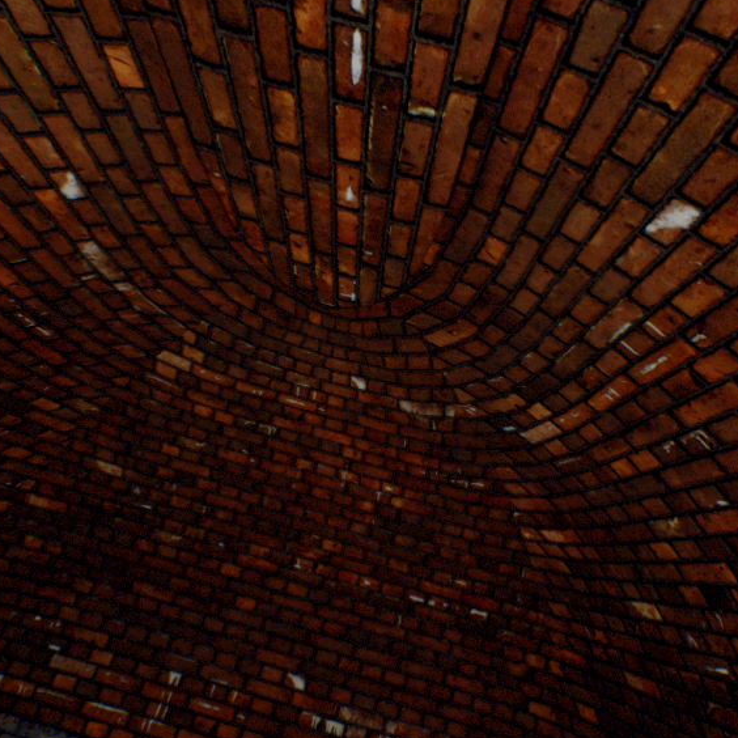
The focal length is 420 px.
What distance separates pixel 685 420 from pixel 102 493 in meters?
3.48

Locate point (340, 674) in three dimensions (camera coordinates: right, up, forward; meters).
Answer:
(-0.19, -2.11, 2.90)

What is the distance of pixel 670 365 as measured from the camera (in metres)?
1.30

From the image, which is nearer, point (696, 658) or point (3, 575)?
point (696, 658)

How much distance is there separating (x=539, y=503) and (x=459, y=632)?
4.08ft

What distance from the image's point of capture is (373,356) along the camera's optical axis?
2291 millimetres

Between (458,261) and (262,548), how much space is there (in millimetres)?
2488

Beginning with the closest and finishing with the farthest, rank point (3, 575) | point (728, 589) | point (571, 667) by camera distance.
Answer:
1. point (728, 589)
2. point (571, 667)
3. point (3, 575)

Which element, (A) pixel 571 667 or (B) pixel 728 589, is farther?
(A) pixel 571 667

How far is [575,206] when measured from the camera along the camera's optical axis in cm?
116

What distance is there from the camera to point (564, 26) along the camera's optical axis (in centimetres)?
87

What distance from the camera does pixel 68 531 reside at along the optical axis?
3.06m

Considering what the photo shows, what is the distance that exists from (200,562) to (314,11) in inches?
127

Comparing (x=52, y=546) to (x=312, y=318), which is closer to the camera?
(x=312, y=318)

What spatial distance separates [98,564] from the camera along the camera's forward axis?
10.1 ft

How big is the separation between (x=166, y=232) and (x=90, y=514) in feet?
7.72

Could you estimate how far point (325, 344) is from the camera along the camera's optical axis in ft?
7.64

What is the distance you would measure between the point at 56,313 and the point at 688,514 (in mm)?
2945

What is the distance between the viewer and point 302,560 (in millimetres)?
3002

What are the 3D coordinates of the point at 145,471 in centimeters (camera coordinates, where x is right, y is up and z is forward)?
(-158, -73, 303)

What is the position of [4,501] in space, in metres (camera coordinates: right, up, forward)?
(-2.43, -0.89, 2.88)

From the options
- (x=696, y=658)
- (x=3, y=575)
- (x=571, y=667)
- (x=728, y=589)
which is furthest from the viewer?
(x=3, y=575)

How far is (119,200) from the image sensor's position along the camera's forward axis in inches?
65.1
